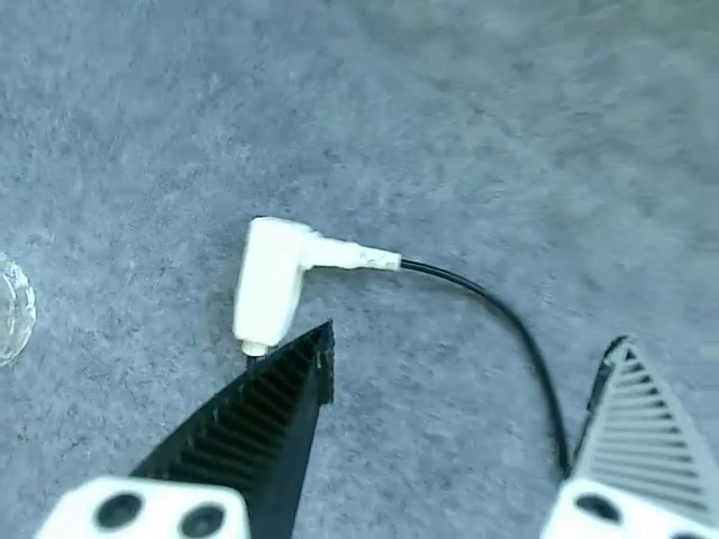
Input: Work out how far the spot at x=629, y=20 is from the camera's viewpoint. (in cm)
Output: 19.1 cm
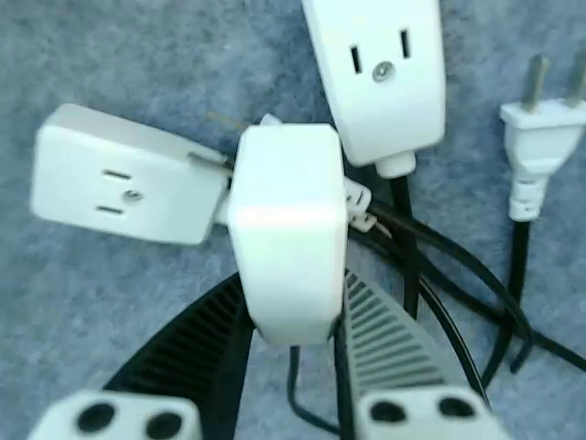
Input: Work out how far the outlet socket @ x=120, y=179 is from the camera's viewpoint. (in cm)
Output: 10.9 cm
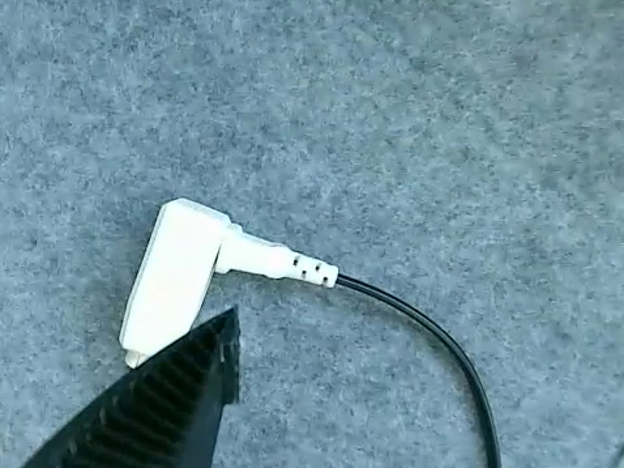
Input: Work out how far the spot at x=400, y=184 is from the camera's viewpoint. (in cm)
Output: 19.6 cm
